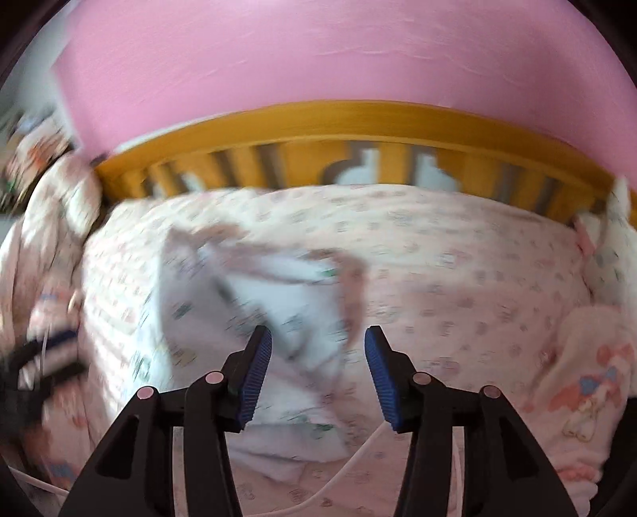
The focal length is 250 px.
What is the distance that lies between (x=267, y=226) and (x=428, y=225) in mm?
248

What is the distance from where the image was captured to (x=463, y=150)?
0.28 m

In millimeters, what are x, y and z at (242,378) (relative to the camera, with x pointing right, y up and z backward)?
(-27, -39, -78)

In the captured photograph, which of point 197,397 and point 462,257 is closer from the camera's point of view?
point 197,397

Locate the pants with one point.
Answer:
(254, 313)

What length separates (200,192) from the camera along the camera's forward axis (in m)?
0.46

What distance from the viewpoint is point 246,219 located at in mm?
400

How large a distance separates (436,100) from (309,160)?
0.749ft

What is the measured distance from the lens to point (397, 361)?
86mm

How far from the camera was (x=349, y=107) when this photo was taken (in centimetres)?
28.6

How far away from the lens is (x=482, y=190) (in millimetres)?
326

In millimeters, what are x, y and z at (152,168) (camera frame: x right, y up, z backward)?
(-383, 232, -437)

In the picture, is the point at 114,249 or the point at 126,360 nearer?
the point at 126,360

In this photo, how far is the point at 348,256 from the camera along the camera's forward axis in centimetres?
33.0

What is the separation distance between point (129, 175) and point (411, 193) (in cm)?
66.0

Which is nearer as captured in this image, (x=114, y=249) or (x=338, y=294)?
(x=338, y=294)

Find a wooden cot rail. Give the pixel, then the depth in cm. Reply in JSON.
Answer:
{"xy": [358, 123], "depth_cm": 30.2}

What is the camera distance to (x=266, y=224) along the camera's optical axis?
0.39m

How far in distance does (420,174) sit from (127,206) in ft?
2.40
